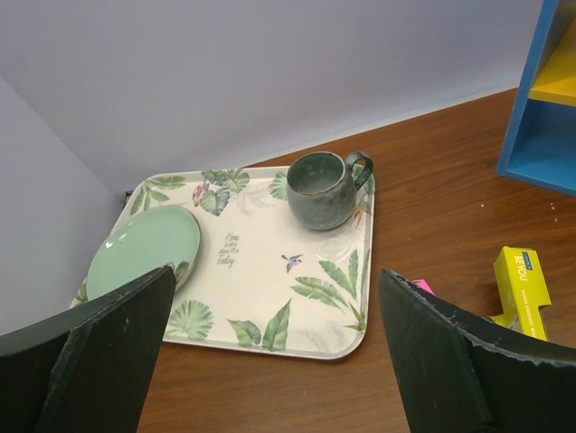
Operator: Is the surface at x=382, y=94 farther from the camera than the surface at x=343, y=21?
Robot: yes
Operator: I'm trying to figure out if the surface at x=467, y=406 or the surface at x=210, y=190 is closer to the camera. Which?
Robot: surface at x=467, y=406
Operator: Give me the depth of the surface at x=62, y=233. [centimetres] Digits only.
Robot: 56.6
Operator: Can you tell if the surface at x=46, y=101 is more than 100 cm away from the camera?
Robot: no
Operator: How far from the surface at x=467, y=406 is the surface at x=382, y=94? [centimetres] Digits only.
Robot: 61.0
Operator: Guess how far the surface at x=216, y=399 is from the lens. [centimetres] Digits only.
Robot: 41.4
